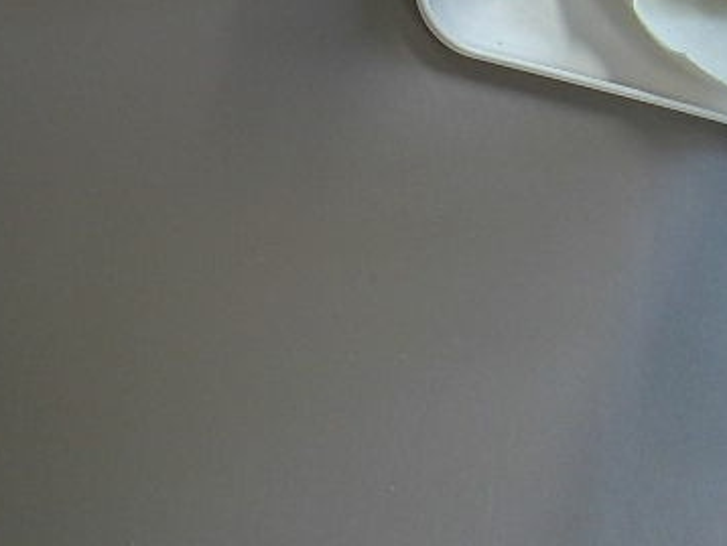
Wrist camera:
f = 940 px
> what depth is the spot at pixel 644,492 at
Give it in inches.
The camera is 18.5 inches from the spot at pixel 644,492.
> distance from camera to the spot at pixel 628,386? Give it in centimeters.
The camera is 47.6 centimeters from the spot at pixel 628,386.
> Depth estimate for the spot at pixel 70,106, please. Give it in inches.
Depth: 15.8 inches.
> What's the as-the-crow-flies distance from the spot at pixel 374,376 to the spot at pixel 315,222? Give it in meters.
Roughly 0.075 meters in a straight line.
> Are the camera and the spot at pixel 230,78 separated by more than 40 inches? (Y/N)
N
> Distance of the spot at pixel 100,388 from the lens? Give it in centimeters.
About 38.9 centimeters.
